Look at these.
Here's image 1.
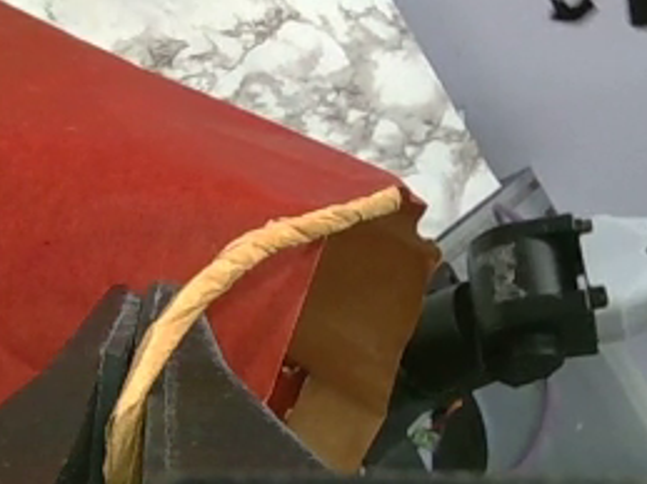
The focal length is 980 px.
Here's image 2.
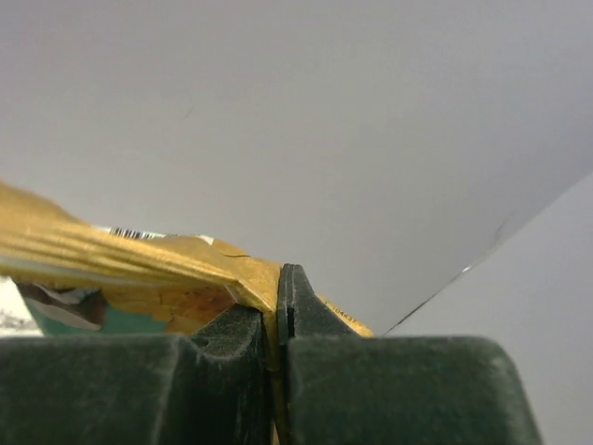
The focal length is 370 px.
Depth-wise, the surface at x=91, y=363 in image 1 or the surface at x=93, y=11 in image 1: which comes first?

surface at x=91, y=363 in image 1

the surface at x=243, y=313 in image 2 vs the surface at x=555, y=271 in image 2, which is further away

surface at x=555, y=271 in image 2

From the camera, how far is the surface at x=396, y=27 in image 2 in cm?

39

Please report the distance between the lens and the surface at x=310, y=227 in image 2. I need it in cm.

56

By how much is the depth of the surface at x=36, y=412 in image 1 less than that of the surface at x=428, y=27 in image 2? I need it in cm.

31

